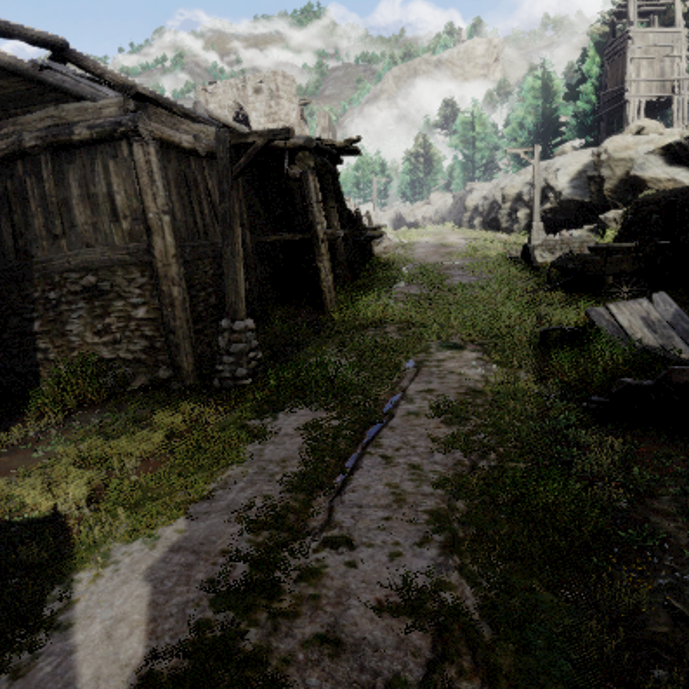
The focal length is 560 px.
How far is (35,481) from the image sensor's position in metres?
7.10

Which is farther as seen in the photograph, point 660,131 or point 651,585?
point 660,131

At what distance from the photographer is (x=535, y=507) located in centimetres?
586

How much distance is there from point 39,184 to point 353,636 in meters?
10.5

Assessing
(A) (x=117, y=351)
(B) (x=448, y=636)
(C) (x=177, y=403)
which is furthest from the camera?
(A) (x=117, y=351)

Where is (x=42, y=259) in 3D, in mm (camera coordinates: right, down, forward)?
(-6212, -1762, 11082)

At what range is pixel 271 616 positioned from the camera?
15.9 ft

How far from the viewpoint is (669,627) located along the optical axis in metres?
4.68

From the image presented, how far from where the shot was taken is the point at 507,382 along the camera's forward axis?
9578 millimetres

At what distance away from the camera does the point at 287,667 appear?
4325 mm

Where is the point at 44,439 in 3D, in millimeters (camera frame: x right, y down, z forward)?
(-4850, 1515, 8908)

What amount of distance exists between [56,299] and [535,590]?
10197 mm

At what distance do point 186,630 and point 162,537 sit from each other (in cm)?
139

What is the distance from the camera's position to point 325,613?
4.82 meters

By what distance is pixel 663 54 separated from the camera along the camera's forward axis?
104 ft

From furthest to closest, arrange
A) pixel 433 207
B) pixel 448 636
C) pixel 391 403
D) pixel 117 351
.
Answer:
pixel 433 207, pixel 117 351, pixel 391 403, pixel 448 636

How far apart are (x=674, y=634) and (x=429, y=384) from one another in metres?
5.50

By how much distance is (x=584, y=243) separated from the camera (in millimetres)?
22907

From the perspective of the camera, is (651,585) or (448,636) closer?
(448,636)

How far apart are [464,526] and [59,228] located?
9.51m

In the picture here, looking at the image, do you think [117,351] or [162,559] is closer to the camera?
[162,559]

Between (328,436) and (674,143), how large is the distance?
970 inches

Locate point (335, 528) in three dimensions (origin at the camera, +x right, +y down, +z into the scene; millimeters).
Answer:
(-106, 1908, 5975)
